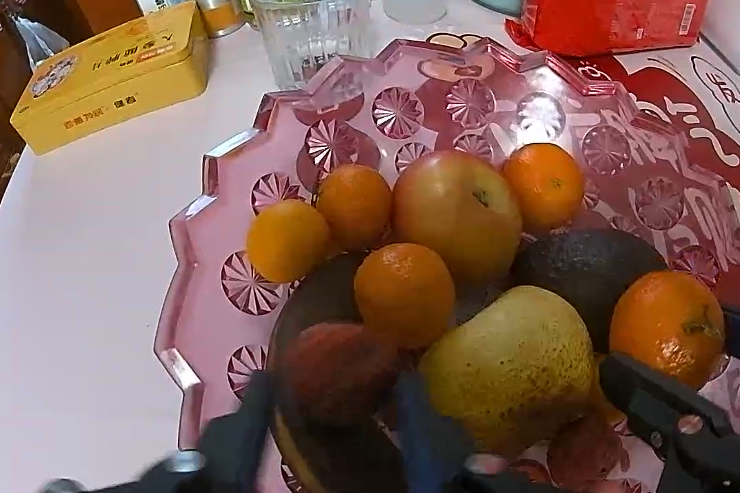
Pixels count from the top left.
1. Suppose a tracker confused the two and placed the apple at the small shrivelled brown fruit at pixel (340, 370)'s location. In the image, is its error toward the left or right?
left
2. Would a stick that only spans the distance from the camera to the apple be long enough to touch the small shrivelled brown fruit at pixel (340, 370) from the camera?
yes
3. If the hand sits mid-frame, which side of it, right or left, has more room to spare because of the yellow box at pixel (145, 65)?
right
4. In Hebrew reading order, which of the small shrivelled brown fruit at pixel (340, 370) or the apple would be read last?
the small shrivelled brown fruit
